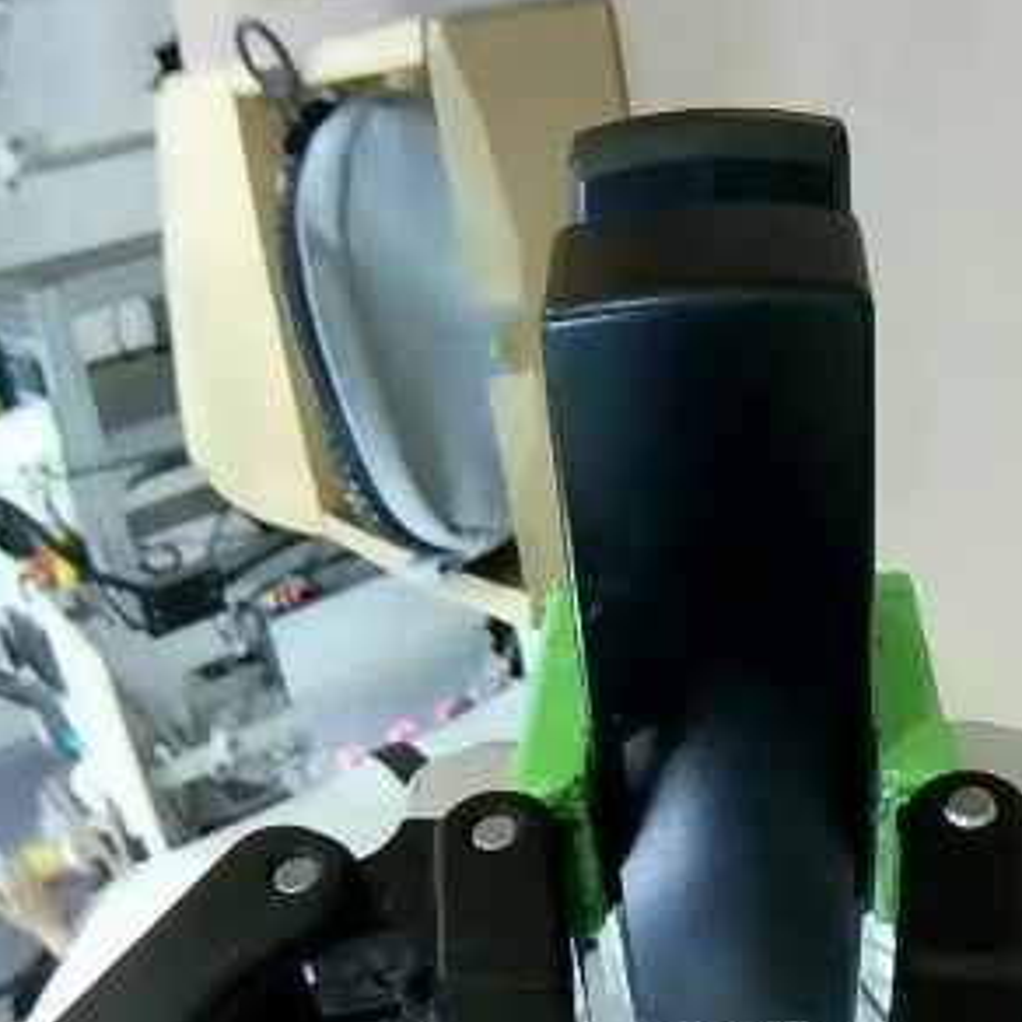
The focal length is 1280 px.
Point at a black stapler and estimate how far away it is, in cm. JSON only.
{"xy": [715, 502], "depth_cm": 10.7}
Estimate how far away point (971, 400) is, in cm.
41.3
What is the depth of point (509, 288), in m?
0.465
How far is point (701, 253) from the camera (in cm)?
10.6
